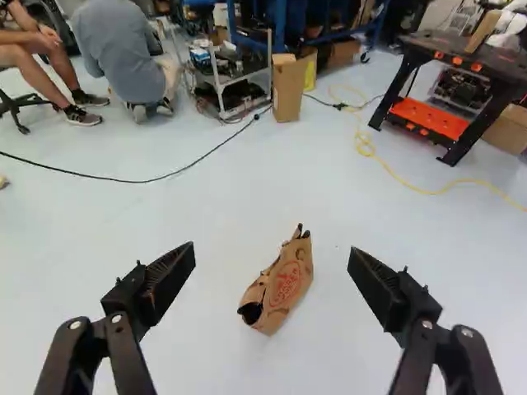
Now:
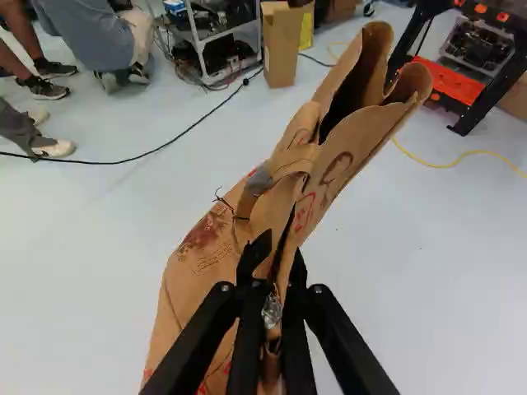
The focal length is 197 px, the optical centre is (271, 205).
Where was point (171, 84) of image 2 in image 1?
[192, 116]
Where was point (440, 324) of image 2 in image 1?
hidden
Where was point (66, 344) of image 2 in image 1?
hidden
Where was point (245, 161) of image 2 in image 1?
[255, 184]
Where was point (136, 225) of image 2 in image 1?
[156, 236]
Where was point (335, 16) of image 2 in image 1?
[335, 62]
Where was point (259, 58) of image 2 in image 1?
[269, 98]
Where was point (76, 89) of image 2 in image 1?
[109, 118]
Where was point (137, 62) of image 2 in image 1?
[165, 97]
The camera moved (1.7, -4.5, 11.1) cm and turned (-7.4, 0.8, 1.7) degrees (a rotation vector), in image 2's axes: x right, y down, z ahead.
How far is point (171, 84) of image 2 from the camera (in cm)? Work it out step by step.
In image 1: (192, 116)
Lens distortion: small
Without the rotation = (192, 116) rotated by (7.4, -0.8, -1.7) degrees = (180, 85)
Parallax in x = 180 − 171 = 9 px, too small to triangulate
Depth by eye ≈ 146.8 cm
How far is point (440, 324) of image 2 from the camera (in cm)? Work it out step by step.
In image 1: hidden, so can't triangulate
Depth by eye ≈ 73.2 cm
